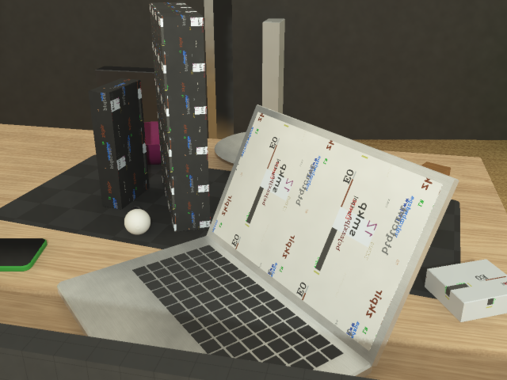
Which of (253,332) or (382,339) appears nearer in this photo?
(382,339)

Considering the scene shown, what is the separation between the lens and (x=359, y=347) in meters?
0.543

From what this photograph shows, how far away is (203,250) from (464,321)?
1.082ft

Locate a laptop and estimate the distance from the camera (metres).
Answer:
(282, 257), 0.647 metres

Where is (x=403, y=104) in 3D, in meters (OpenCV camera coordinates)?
(0.965, -0.553, 3.512)

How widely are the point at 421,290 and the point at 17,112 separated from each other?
11.229 feet

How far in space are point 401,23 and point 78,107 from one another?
2092 mm

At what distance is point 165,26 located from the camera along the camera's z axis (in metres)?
0.684

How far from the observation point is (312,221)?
0.622m

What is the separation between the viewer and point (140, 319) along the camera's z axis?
59.3 centimetres

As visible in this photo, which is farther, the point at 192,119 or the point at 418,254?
the point at 192,119

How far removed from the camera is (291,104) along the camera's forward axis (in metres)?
3.516

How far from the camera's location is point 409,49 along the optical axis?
3.372 meters

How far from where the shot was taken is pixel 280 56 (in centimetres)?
324.8

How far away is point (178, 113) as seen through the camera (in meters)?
0.732

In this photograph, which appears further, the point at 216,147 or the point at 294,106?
the point at 294,106

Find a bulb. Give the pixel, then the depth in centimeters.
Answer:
(137, 221), 77.2 centimeters

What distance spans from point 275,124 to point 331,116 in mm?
2911

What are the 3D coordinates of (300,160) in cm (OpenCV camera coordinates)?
(5.7, -3.6, 65.6)
